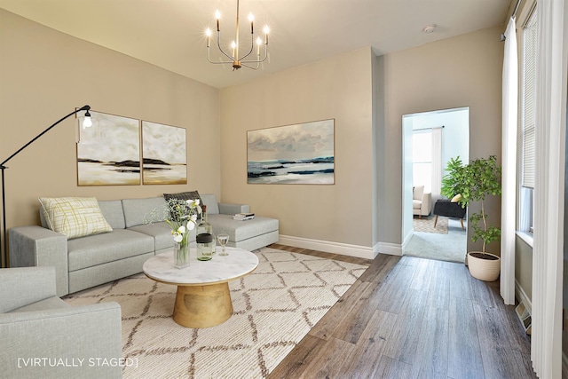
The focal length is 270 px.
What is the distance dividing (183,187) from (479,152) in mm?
4408

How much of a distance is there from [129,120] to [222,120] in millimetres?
1760

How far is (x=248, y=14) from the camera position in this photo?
285 cm

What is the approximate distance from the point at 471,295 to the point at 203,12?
394 centimetres

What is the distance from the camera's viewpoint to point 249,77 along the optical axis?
15.3ft

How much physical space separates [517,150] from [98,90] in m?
4.90

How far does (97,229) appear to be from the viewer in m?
2.99

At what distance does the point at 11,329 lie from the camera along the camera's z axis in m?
0.93

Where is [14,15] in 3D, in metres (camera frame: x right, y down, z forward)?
(-2.87, -1.85, 2.84)

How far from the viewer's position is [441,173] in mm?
7289

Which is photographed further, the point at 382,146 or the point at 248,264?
the point at 382,146

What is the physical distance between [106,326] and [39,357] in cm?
22

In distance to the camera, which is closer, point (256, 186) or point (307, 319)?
point (307, 319)

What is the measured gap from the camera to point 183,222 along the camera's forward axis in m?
2.10

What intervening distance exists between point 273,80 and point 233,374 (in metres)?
4.17

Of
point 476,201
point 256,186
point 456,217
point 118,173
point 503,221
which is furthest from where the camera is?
point 456,217

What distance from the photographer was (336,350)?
179 cm

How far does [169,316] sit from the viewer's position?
219 cm

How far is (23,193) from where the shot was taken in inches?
116

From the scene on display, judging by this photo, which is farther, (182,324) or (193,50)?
(193,50)

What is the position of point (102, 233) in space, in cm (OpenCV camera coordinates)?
(-208, 51, 305)

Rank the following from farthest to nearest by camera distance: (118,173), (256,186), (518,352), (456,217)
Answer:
(456,217) > (256,186) > (118,173) > (518,352)

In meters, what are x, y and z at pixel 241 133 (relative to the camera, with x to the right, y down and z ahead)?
(-0.79, -1.04, 4.97)
